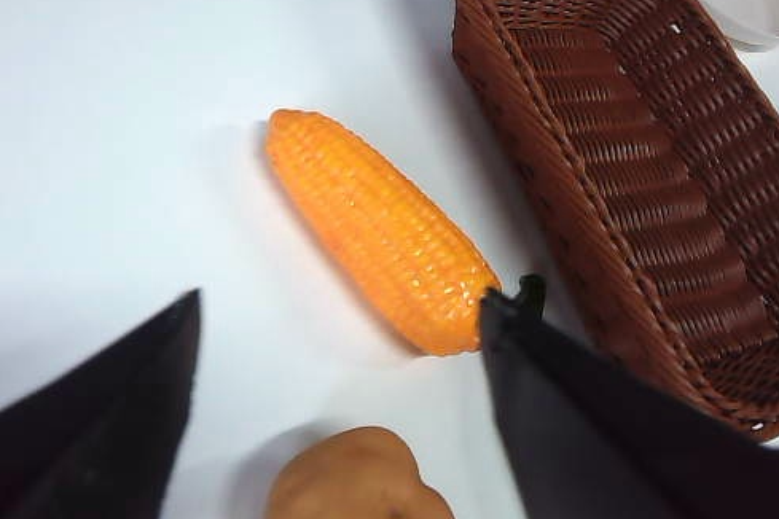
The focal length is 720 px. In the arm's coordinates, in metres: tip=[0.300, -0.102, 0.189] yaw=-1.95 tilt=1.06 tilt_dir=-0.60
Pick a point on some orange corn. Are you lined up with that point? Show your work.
Orange corn: pixel (422, 274)
Going straight down, the gripper lands at: (167, 517)
Error right in the image ≈ 0.082 m
Error up in the image ≈ 0.086 m
Image right, in the arm's axes = (cos(yaw), sin(yaw)) = (cos(-1.95), sin(-1.95)) = (-0.370, -0.929)
Image up, in the arm's axes = (-sin(yaw), cos(yaw)) = (0.929, -0.370)
Move = error right * image right + error up * image up = 0.082 * (-0.370, -0.929) + 0.086 * (0.929, -0.370) = (0.050, -0.108) m
Goal = tip + move = (0.300, -0.102) + (0.050, -0.108) = (0.350, -0.210) m
Distance to move = sqrt(0.050^2 + (-0.108)^2) = 0.119 m
Lined up (within 0.02 m)? 0.119 >= 0.02, so no
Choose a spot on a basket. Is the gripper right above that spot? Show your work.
Basket: pixel (688, 218)
Going straight down, the gripper lands at: (167, 517)
Error right in the image ≈ 0.269 m
Error up in the image ≈ 0.173 m
Image right, in the arm's axes = (cos(yaw), sin(yaw)) = (cos(-1.95), sin(-1.95)) = (-0.370, -0.929)
Image up, in the arm's axes = (-sin(yaw), cos(yaw)) = (0.929, -0.370)
Move = error right * image right + error up * image up = 0.269 * (-0.370, -0.929) + 0.173 * (0.929, -0.370) = (0.061, -0.314) m
Goal = tip + move = (0.300, -0.102) + (0.061, -0.314) = (0.361, -0.416) m
Distance to move = sqrt(0.061^2 + (-0.314)^2) = 0.320 m
Lined up (within 0.02 m)? 0.320 >= 0.02, so no
